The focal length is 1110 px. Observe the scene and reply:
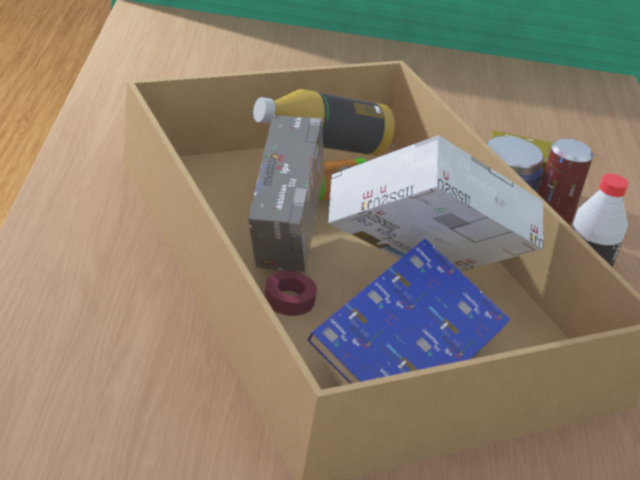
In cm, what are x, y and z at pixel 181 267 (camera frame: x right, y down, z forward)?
(-16.2, 3.2, 129.9)

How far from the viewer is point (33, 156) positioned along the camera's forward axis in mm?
2937

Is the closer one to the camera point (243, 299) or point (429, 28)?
point (243, 299)

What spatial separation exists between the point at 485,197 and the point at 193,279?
1.121ft

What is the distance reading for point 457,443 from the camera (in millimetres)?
1109

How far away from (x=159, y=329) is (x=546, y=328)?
17.71 inches

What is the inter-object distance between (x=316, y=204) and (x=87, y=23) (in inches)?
98.22

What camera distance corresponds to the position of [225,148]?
1524mm

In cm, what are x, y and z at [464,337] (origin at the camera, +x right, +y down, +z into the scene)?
(15.4, 10.4, 118.0)

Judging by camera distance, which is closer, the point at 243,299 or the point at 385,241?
the point at 243,299

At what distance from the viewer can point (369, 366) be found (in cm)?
113.0

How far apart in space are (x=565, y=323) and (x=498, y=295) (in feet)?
0.30

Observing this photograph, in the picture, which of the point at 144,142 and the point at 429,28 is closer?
the point at 144,142

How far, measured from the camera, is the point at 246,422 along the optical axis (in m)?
1.11

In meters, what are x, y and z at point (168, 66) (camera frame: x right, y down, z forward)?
(-0.235, -0.269, 1.719)

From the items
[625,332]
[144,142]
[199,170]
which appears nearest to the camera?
[625,332]

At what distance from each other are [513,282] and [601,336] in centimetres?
26.7

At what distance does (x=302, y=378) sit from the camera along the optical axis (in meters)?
1.00

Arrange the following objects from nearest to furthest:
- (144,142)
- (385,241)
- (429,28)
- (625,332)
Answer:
(625,332)
(385,241)
(144,142)
(429,28)

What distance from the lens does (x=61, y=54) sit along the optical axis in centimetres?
343.4

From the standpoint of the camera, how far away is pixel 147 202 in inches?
54.94

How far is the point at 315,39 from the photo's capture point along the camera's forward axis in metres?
1.88

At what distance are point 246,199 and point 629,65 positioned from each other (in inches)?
32.89
